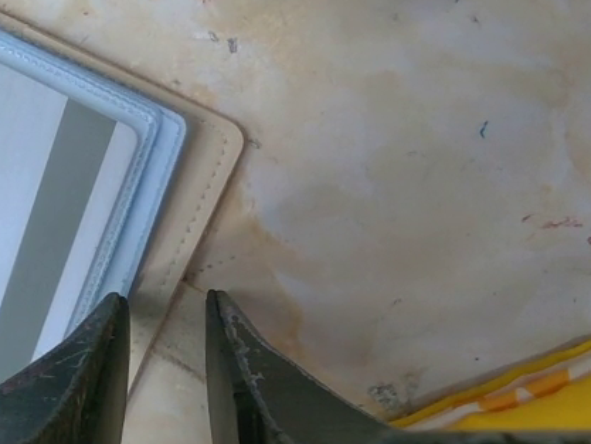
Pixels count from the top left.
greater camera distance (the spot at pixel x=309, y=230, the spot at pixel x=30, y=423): spot at pixel x=309, y=230
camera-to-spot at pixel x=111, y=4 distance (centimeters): 13
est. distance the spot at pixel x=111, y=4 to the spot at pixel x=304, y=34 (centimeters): 4
